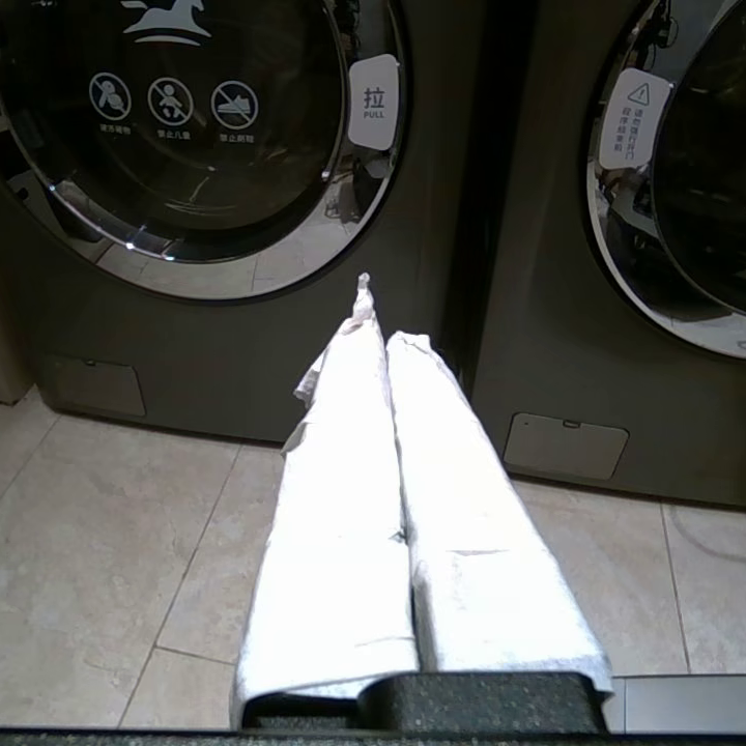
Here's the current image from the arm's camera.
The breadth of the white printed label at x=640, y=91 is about 5.4 cm.
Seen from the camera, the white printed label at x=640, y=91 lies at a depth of 67.0 cm.
